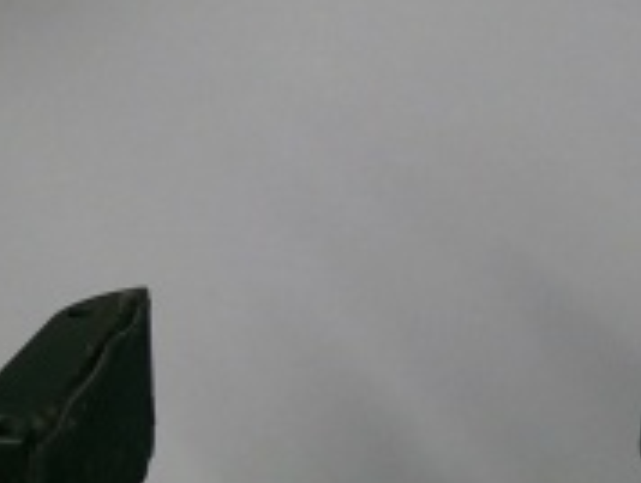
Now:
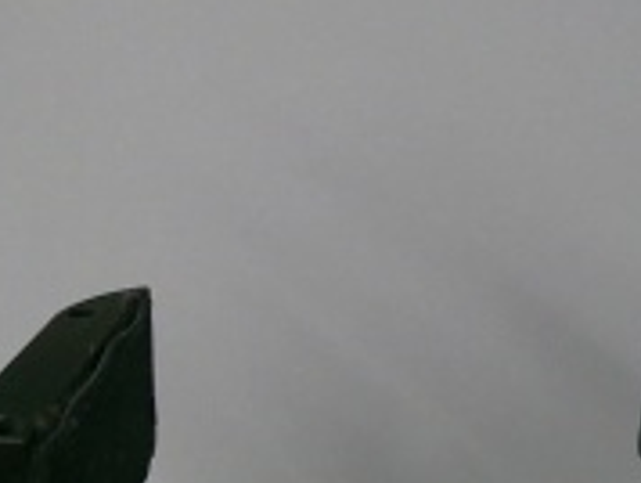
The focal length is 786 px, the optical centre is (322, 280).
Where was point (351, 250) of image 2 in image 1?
[522, 296]
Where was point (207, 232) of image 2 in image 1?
[368, 262]
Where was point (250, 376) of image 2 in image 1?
[414, 421]
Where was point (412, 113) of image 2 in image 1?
[587, 154]
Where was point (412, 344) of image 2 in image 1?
[588, 404]
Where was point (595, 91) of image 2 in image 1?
out of view
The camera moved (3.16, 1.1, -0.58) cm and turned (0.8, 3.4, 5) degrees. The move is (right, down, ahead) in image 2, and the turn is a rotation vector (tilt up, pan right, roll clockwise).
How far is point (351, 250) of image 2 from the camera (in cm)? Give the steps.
Same point in image 1: (522, 296)
Lens distortion: small
With the camera's turn undone = (522, 296) rotated by (-0.8, -3.4, -5) degrees = (474, 291)
Shift in x = 474 - 351 = 123 px
Pixels from centre = 474 - 322 = 152 px
Depth = (focal length × move right - pixels from centre × move ahead) / shift = (786 × 3.16 - 152 × (-0.58)) / 123 = (2483.76 - (-88.16)) / 123 = 2571.92 / 123 = 20.9 cm
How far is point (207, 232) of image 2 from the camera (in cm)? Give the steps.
Same point in image 1: (368, 262)
Lens distortion: small
With the camera's turn undone = (368, 262) rotated by (-0.8, -3.4, -5) degrees = (320, 271)
Shift in x = 320 - 207 = 113 px
Pixels from centre = 320 - 322 = -2 px
Depth = (focal length × move right - pixels from centre × move ahead) / shift = (786 × 3.16 - (-2) × (-0.58)) / 113 = (2483.76 - 1.16) / 113 = 2482.6 / 113 = 22.0 cm
